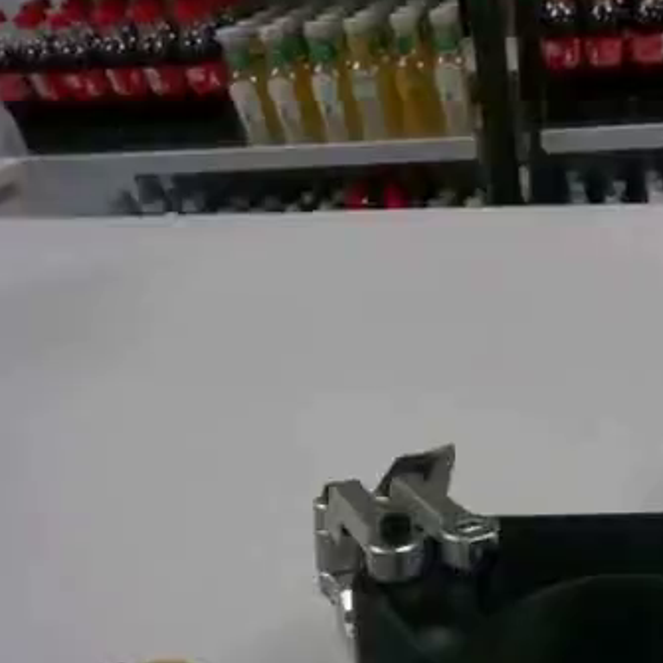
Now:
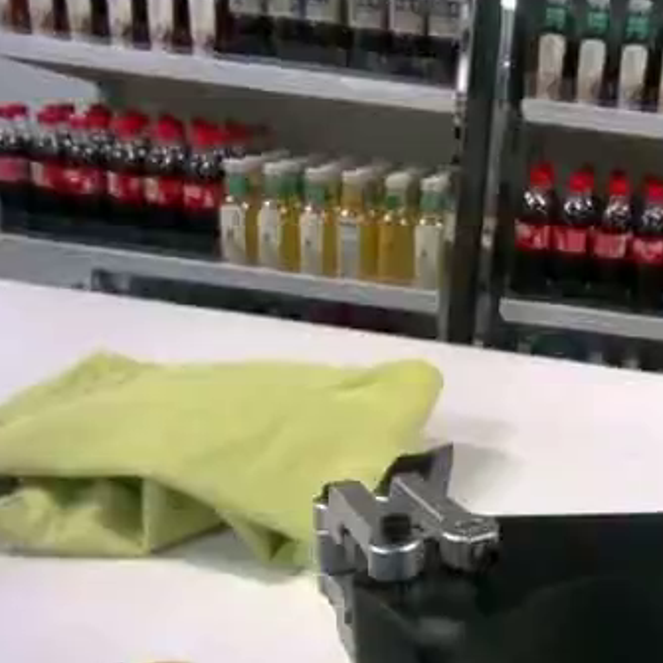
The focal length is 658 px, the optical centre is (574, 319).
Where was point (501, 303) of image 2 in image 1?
[542, 137]
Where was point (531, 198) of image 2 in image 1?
[554, 9]
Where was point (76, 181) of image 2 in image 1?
[79, 86]
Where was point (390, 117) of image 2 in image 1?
out of view
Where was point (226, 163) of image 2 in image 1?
[220, 34]
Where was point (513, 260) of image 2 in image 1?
[545, 86]
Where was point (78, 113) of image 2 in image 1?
[55, 8]
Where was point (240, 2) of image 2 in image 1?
out of view
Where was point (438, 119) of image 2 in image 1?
out of view
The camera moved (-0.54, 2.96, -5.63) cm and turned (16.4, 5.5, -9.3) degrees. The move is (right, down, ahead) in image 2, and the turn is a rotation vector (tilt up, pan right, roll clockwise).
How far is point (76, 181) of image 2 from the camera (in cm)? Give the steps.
Match in image 1: (79, 86)
Lens distortion: too large to triangulate
Estimated depth ≈ 119.4 cm
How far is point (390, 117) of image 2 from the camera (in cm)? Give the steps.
Match in image 1: out of view, so can't triangulate
Estimated depth ≈ 143.4 cm
